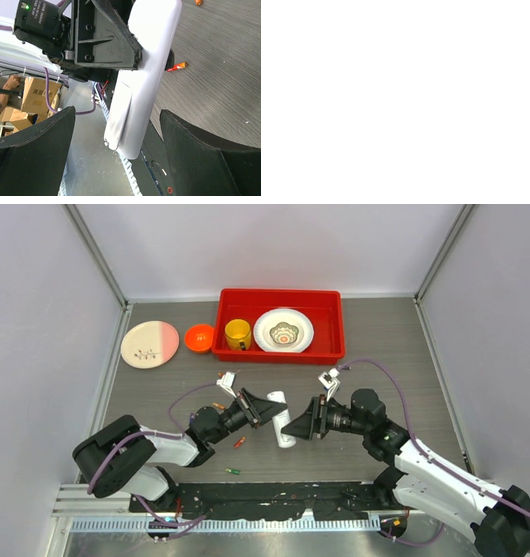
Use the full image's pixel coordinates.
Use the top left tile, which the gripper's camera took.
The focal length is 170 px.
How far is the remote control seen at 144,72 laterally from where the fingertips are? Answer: The left/right gap between the gripper fingers and the remote control seen at 144,72 measures 2.0 cm to the right.
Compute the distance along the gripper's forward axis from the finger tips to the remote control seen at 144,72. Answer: The fingertips would draw level with the remote control seen at 144,72 after a forward move of 0.8 cm.
